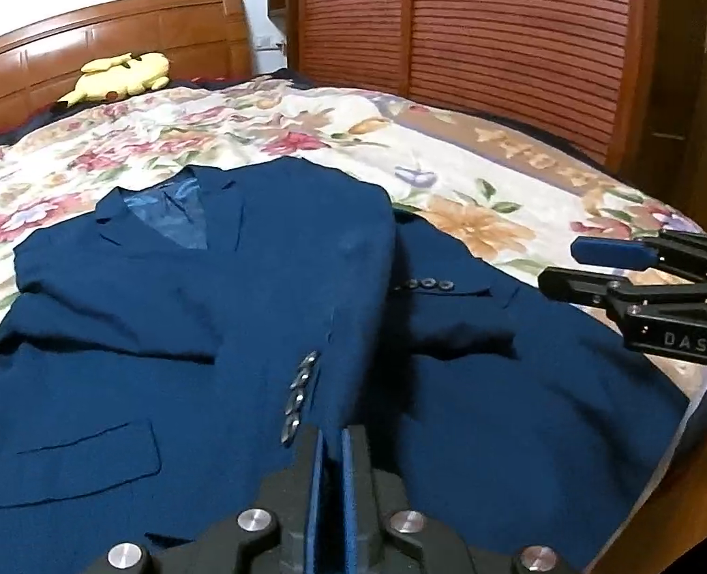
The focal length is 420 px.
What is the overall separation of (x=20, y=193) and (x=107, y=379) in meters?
0.69

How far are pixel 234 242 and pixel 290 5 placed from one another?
1452mm

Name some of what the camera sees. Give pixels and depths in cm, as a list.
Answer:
- dark blue suit jacket (183, 356): 27.4 cm

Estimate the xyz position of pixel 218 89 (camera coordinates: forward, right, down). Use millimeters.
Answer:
(1457, -509, -783)

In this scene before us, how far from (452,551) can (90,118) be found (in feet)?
5.11

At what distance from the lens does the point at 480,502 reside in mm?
177

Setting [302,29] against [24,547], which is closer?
[24,547]

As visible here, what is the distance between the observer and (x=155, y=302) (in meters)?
0.30

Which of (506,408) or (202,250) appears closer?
(506,408)

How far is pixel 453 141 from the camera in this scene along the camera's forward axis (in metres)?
0.71

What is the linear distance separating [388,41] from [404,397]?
1187 millimetres

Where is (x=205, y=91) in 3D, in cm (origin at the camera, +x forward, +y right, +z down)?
(137.1, -53.0, -73.6)

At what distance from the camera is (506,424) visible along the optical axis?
0.22 metres

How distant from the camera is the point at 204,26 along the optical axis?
1.50 meters

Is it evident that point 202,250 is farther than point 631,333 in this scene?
Yes

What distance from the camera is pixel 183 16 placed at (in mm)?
1432

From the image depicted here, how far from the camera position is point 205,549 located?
2.28 inches

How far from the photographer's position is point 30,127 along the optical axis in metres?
1.10
